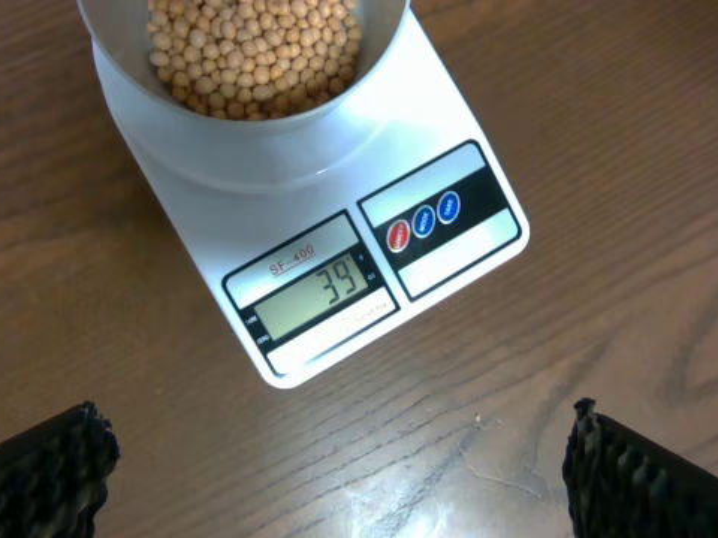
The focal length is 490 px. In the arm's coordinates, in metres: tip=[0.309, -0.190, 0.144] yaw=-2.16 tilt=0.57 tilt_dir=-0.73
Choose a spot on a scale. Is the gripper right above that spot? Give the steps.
Scale: pixel (344, 211)
Where the gripper would land: (313, 372)
Offset right in the picture ≈ 0.013 m
Offset up in the picture ≈ 0.076 m
Picture right, in the arm's axes = (cos(yaw), sin(yaw)) = (cos(-2.16), sin(-2.16)) = (-0.556, -0.831)
Picture up, in the arm's axes = (-sin(yaw), cos(yaw)) = (0.831, -0.556)
Move = offset right × picture right + offset up × picture up = 0.013 × (-0.556, -0.831) + 0.076 × (0.831, -0.556) = (0.056, -0.053) m
Target = tip + move = (0.309, -0.190) + (0.056, -0.053) = (0.365, -0.243) m
Length of the move = √(0.056² + (-0.053)²) = 0.077 m
Lined up (within 0.02 m)? 0.077 ≥ 0.02, so no
